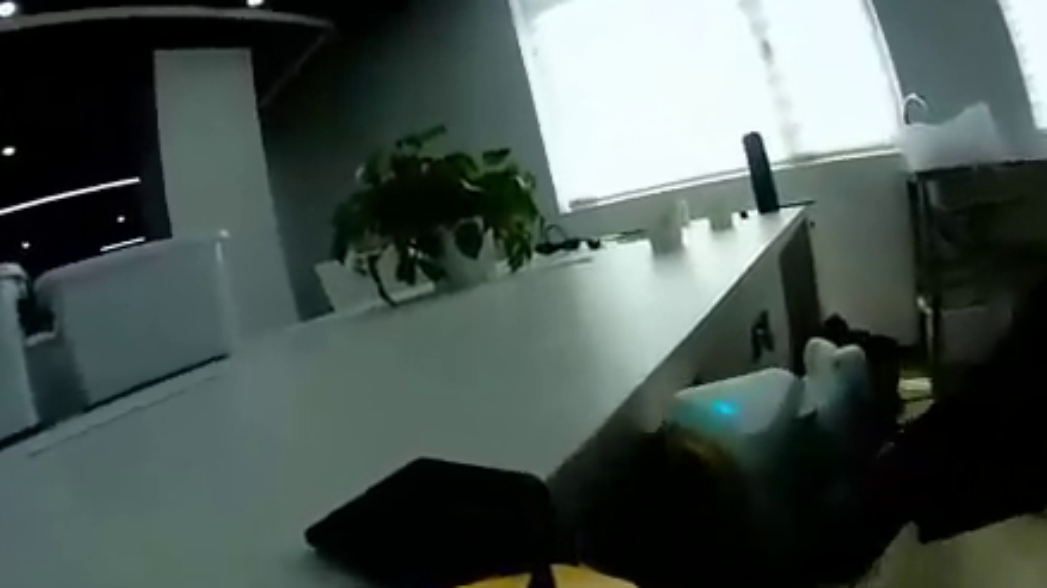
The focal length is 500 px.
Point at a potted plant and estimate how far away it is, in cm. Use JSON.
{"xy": [429, 209], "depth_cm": 90.3}
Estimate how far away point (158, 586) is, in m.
0.108
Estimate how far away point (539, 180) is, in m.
2.556
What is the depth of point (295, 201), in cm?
370.6
